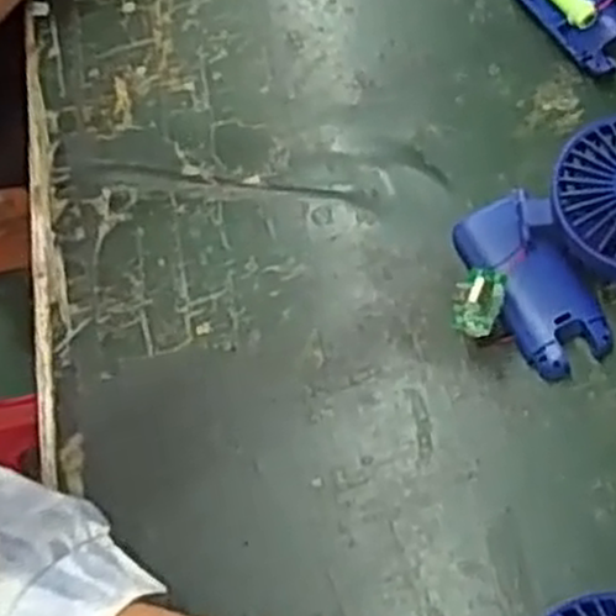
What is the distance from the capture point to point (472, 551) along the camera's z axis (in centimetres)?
43.8

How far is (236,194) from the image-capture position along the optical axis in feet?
1.751

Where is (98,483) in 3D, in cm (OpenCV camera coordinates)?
(-9.3, 7.8, 48.3)

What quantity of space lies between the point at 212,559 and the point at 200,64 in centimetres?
27.9

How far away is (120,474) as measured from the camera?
482 millimetres

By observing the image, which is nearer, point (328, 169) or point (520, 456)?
point (520, 456)

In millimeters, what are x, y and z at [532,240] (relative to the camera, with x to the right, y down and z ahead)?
(110, -33, 464)

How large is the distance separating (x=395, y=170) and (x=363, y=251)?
1.94 inches

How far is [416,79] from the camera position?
1.773 ft

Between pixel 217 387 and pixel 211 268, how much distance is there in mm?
64

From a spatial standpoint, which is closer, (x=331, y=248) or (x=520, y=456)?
(x=520, y=456)

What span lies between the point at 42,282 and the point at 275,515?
179 millimetres

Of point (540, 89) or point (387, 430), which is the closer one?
point (387, 430)

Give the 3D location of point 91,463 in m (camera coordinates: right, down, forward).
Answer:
(-0.097, 0.070, 0.489)

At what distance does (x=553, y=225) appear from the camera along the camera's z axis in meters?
0.459

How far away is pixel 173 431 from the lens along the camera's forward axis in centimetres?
48.8

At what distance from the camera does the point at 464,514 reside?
1.458 feet

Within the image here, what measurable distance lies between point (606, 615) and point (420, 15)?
0.345 metres

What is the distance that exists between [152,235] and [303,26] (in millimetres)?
153

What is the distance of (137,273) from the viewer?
1.730 ft

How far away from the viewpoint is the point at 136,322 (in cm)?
51.8
